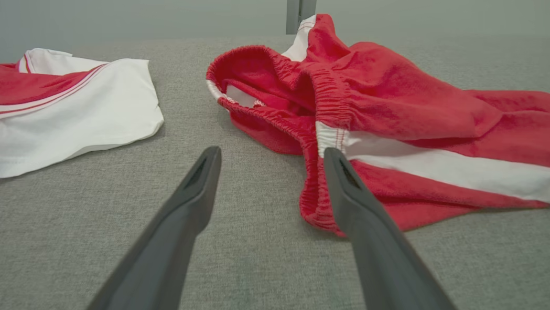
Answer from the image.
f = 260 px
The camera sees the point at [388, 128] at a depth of 0.16 m.
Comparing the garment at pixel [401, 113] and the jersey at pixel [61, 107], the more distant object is the jersey.
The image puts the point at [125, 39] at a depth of 0.63 m.
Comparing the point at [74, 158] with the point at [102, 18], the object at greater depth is the point at [102, 18].
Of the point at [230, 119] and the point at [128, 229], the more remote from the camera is the point at [230, 119].
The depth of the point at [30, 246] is 0.15 m.
